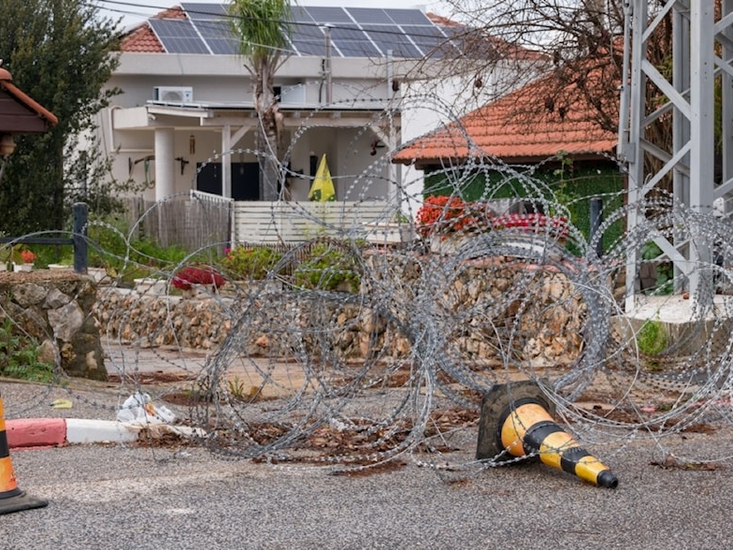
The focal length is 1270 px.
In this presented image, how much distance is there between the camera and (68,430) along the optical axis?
29.1ft

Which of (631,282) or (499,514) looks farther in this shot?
(631,282)

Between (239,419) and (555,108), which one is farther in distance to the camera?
(555,108)

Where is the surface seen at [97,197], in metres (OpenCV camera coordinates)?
(-5.93, -1.70, 28.00)

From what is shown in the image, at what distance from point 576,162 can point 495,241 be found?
12993mm

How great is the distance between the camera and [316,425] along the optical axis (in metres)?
7.65

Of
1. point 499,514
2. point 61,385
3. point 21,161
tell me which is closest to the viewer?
point 499,514

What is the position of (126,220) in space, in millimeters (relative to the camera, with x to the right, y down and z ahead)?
(-6078, -1386, 32152)

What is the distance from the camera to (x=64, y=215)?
26948mm

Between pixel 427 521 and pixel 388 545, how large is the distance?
504 mm

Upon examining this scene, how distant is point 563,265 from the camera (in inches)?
361

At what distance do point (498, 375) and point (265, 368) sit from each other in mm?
4332

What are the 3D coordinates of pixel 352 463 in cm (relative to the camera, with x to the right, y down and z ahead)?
(-9, 118, 796)

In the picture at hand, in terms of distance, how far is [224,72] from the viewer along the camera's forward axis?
3856cm

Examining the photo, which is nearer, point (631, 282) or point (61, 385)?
point (61, 385)

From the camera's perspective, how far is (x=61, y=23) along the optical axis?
25949 mm

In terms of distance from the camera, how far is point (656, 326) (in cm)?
1335

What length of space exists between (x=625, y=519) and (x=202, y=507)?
223 centimetres

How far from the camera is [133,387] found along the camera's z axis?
1243 centimetres

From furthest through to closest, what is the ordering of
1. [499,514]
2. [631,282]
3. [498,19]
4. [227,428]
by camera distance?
[498,19]
[631,282]
[227,428]
[499,514]

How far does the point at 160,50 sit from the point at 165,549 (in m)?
34.0

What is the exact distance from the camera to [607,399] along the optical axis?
35.7 feet

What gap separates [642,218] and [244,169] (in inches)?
1187
